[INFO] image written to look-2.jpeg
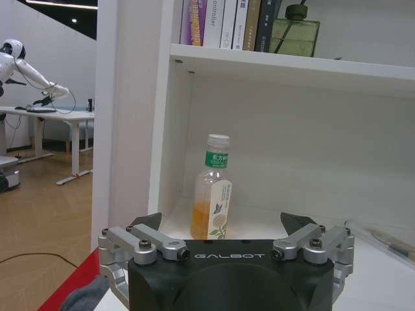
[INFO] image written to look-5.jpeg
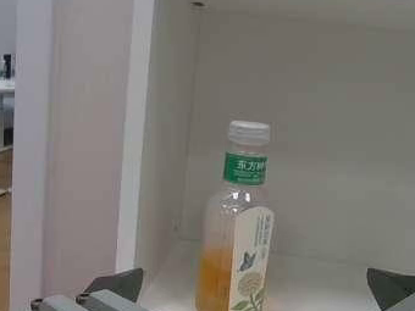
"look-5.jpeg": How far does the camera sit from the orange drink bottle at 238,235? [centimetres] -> 44.8
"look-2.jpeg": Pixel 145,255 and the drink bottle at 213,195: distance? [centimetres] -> 33.4
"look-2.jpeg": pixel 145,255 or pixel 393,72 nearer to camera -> pixel 145,255
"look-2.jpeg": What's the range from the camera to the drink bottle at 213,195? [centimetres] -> 45.1
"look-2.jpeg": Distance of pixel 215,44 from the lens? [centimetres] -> 45.6
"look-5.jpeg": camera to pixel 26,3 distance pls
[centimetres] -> 68.8
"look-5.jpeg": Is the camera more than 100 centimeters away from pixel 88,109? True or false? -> False.
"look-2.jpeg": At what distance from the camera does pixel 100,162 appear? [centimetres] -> 72.1
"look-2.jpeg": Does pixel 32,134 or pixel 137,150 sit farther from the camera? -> pixel 32,134
